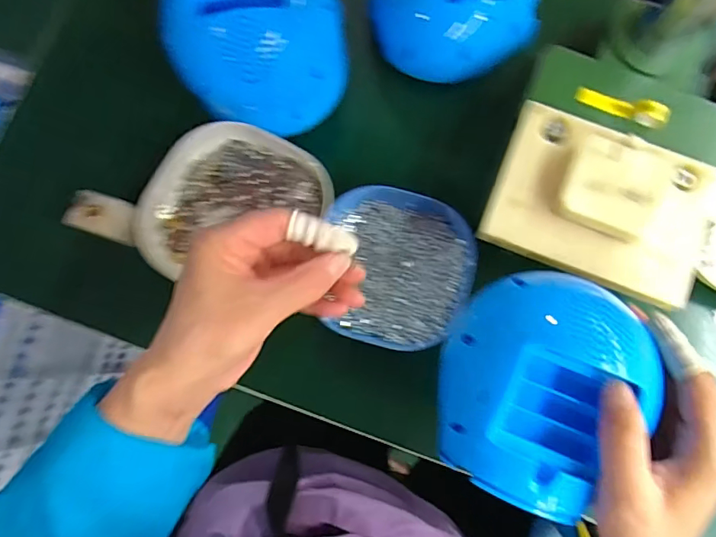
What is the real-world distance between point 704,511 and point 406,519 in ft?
0.742

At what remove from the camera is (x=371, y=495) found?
441 millimetres

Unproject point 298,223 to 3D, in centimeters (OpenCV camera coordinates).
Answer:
(-3.5, -2.7, 29.5)

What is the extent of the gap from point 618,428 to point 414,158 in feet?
0.943

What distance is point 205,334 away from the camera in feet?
0.897

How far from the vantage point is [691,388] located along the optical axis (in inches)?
10.50

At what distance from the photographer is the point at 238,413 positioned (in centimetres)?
63.5

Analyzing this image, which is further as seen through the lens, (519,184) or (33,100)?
(33,100)

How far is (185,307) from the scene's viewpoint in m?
0.279

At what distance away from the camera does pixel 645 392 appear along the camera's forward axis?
0.264m

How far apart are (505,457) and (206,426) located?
8.68 inches

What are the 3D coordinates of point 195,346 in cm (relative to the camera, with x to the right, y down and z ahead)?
(-8.7, 4.2, 27.3)

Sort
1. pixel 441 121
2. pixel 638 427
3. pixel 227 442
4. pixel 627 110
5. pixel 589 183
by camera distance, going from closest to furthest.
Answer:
1. pixel 638 427
2. pixel 589 183
3. pixel 627 110
4. pixel 441 121
5. pixel 227 442

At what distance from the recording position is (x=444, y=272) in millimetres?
416

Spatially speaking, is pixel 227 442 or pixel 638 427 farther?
pixel 227 442

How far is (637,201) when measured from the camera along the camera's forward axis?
324 millimetres

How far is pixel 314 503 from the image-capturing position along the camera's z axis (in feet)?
1.342

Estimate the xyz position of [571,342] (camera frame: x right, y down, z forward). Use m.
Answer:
(0.128, 0.044, 0.286)

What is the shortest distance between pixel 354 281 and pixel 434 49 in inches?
9.53

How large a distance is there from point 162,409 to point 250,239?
0.107m

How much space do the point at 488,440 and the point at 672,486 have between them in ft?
0.323

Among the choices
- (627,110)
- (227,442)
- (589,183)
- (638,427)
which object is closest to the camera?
(638,427)
